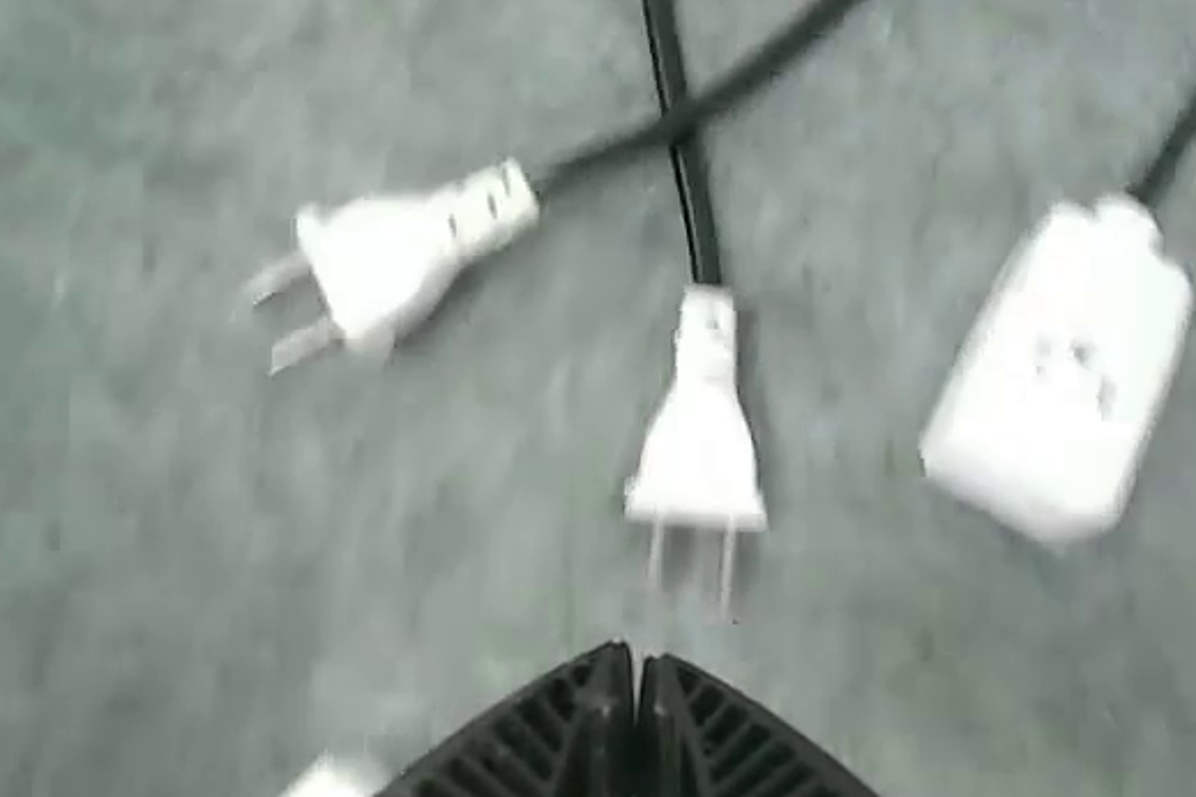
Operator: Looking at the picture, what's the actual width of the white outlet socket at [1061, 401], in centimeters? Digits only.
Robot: 3
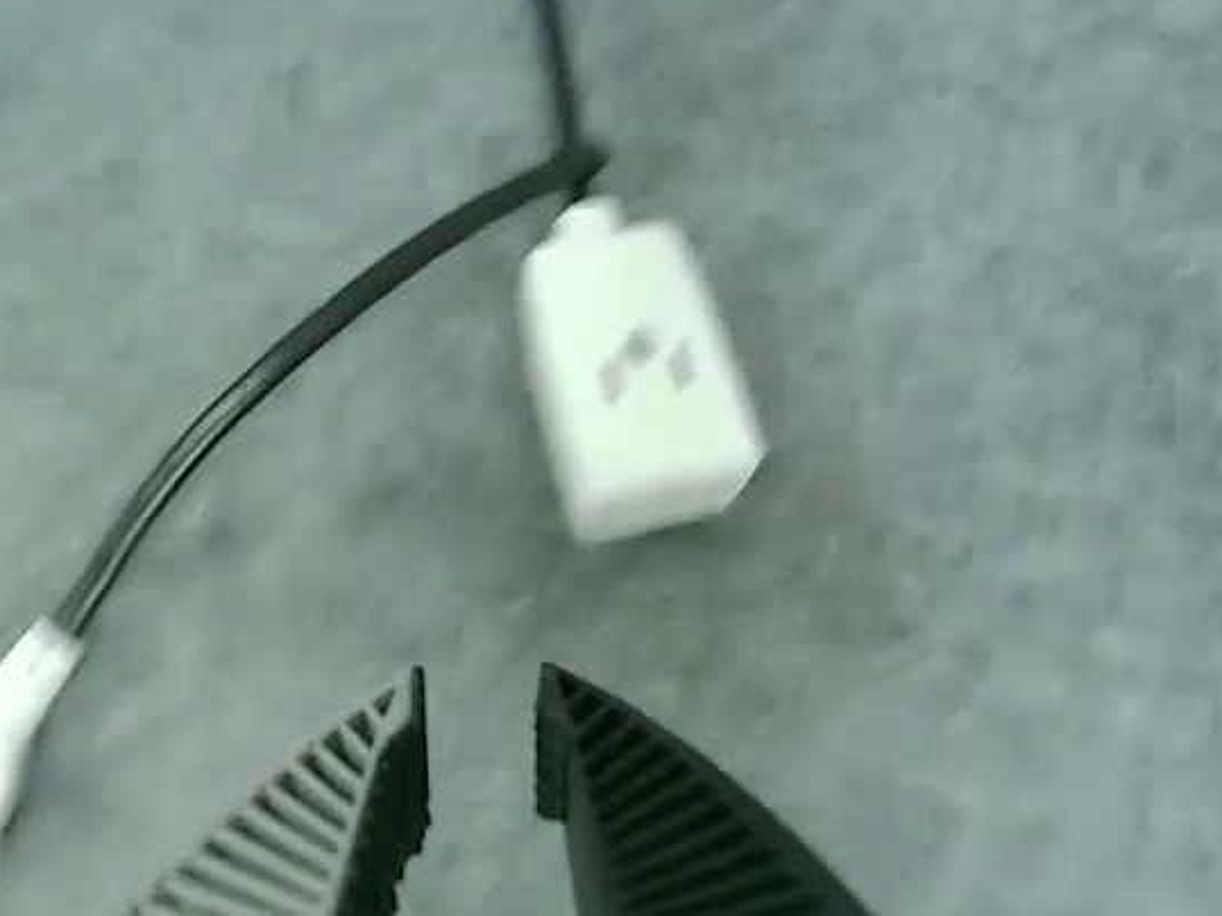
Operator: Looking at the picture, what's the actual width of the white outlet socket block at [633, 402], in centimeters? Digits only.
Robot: 3
